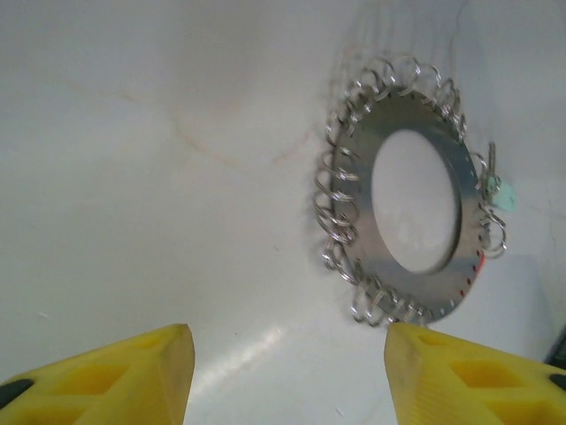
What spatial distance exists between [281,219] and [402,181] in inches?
3.55

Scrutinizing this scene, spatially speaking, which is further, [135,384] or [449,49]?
[449,49]

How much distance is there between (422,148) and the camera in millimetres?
219

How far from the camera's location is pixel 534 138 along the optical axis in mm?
329

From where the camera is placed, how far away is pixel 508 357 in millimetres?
70

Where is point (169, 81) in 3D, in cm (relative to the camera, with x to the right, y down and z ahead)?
(-4.3, -4.8, 12.9)

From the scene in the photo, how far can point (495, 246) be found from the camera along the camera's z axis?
26.0cm

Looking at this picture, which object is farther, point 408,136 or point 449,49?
point 449,49

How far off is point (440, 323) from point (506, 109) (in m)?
0.21

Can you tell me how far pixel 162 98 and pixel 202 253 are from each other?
0.06 metres

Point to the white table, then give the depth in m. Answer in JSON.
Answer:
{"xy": [133, 133], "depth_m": 0.120}

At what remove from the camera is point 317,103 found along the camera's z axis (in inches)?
6.74

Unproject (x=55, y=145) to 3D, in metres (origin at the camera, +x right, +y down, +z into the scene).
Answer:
(-0.070, -0.020, 0.106)

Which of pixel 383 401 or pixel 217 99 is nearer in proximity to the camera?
pixel 217 99

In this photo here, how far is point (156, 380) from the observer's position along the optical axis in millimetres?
71

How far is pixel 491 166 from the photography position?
0.27m

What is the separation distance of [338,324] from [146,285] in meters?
0.09

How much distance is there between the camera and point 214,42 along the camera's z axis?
142 mm
